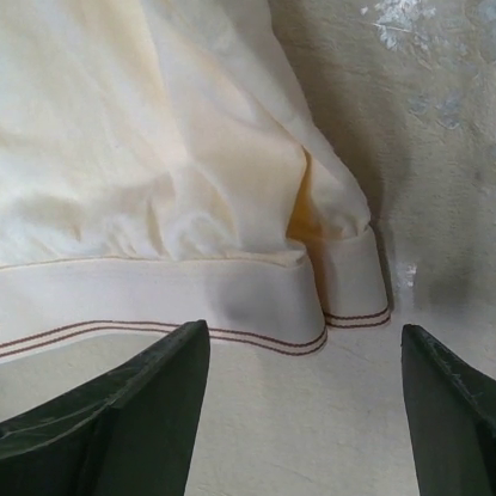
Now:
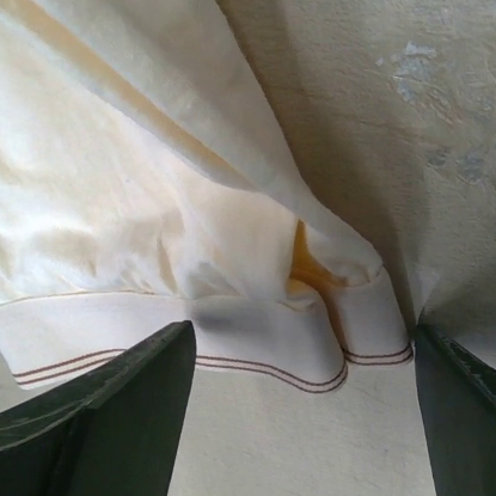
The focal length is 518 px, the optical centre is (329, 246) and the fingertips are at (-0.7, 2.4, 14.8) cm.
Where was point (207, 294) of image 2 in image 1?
[193, 257]
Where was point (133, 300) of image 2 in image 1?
[116, 266]
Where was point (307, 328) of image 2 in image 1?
[294, 288]
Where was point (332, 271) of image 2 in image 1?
[327, 223]
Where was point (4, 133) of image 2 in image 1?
out of view
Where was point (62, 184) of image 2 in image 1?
[50, 148]
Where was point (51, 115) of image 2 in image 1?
[44, 77]
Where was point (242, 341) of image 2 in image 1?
[227, 307]
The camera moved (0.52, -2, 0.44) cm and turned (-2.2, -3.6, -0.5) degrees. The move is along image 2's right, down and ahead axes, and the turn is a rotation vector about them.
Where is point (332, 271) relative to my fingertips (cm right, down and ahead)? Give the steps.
Match in image 1: (327, 223)
Lens distortion: small
With the camera's turn undone = (327, 223) rotated by (2.2, 3.6, 0.5) degrees = (360, 203)
Shift in y = 203 − 271 = -68 px
Pixels from centre = 203 − 246 = -43 px
Depth = (focal length × move down − pixels from centre × move ahead) ÷ shift = (518 × (-2) − (-43) × 0.44) ÷ (-68) = (-1036 − (-18.92)) ÷ (-68) = -1017.08 ÷ (-68) = 15.0 cm
Right of the camera = (x − centre x) × depth ÷ focal length = (332 − 329) × 15.0 ÷ 518 = 0.1 cm
Down from the camera = (y − centre y) × depth ÷ focal length = (271 − 246) × 15.0 ÷ 518 = 0.7 cm
From the fingertips = (right, down, depth) − fingertips = (0.1, 0.7, 15.0) − (-0.7, 2.4, 14.8) = (0.8, -1.7, 0.2) cm
Would closing now pinch that exact spot? maybe
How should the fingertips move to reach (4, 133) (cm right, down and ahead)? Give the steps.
Match in image 1: out of view, so can't triangulate
Depth by eye ≈ 14.9 cm
Right of the camera ≈ -9.5 cm
Down from the camera ≈ -3.3 cm
From the fingertips = (right, down, depth) − fingertips = (-9.5, -3.3, 14.9) − (-0.7, 2.4, 14.8) = (-8.8, -5.7, 0.1) cm
Would closing now pinch that exact spot? no
